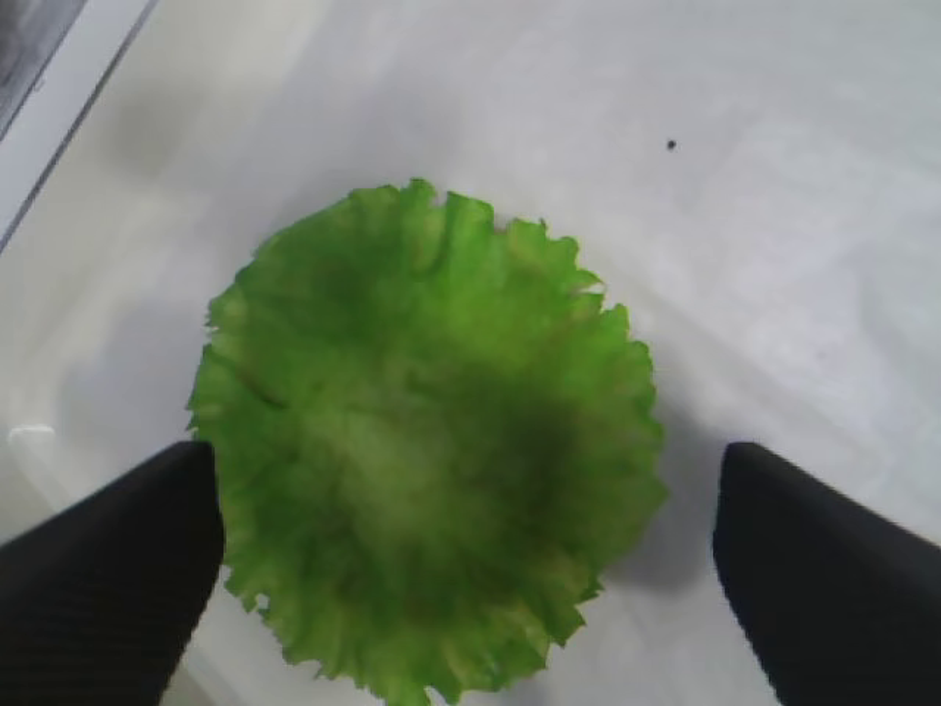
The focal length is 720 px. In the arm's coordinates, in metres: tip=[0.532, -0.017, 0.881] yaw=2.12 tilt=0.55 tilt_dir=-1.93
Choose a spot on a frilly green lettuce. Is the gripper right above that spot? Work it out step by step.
Frilly green lettuce: pixel (427, 443)
Going straight down, the gripper lands at: (533, 491)
Gap right in the picture ≈ -0.025 m
Gap up in the picture ≈ 0.009 m
Picture right, in the arm's axes = (cos(yaw), sin(yaw)) = (cos(2.12), sin(2.12)) = (-0.522, 0.853)
Picture up, in the arm's axes = (-sin(yaw), cos(yaw)) = (-0.853, -0.522)
Move = gap right · picture right + gap up · picture up = -0.025 · (-0.522, 0.853) + 0.009 · (-0.853, -0.522) = (0.005, -0.026) m
New position = tip + move = (0.532, -0.017) + (0.005, -0.026) = (0.537, -0.043) m
Length of the move = √(0.005² + (-0.026)²) = 0.026 m
Lined up (within 0.02 m)? 0.026 ≥ 0.02, so no
